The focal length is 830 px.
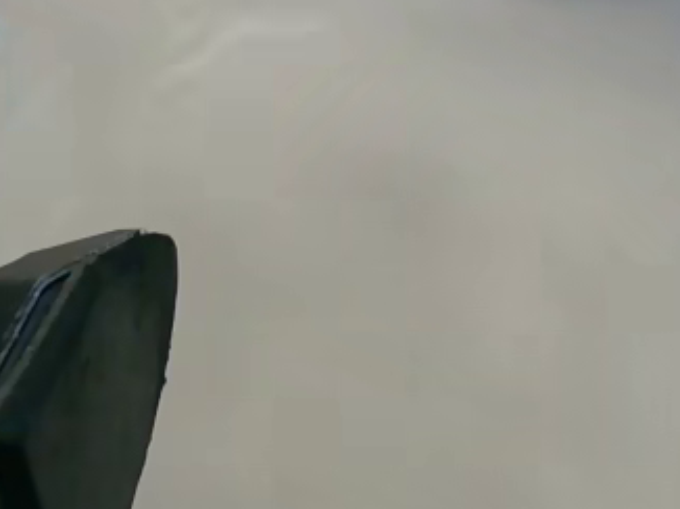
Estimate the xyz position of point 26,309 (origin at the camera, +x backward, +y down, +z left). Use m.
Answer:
(-0.069, 0.005, 0.026)

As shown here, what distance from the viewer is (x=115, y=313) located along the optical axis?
78 mm

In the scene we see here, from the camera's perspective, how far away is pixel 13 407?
0.199 ft

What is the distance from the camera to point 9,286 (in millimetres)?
72

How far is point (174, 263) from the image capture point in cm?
10.3

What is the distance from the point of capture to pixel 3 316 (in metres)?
0.069

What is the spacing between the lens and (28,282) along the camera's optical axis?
7.3 centimetres

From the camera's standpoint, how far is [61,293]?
0.234ft

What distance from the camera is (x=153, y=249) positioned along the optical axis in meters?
0.094

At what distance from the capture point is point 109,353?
7.6 centimetres
